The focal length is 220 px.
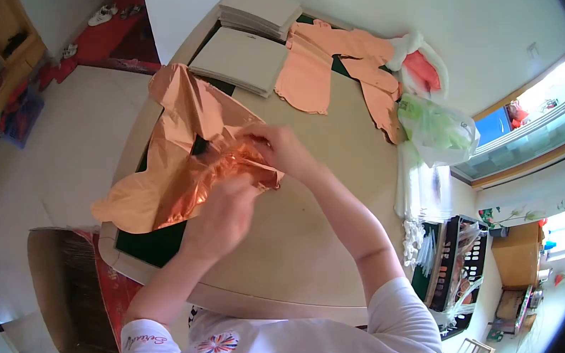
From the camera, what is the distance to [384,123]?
1.868 feet

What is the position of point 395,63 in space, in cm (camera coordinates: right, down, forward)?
(41.9, -39.9, 64.1)

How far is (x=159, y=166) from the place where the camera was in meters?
0.388

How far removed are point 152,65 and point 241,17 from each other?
0.999 meters

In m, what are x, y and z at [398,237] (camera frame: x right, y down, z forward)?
(0.309, 0.163, 0.508)

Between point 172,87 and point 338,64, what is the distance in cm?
47.4

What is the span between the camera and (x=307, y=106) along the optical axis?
507 mm

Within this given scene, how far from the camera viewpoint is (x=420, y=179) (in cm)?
54.8

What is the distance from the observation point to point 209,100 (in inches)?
16.38

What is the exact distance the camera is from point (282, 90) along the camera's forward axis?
498 millimetres

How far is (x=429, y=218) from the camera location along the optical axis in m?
0.530

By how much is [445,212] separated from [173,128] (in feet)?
2.556

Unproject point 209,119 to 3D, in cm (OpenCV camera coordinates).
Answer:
(-14.3, -11.1, 40.2)

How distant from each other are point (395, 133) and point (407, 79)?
0.247m

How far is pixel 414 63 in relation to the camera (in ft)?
2.094

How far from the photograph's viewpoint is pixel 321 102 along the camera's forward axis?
0.520 metres

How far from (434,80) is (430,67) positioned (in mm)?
56
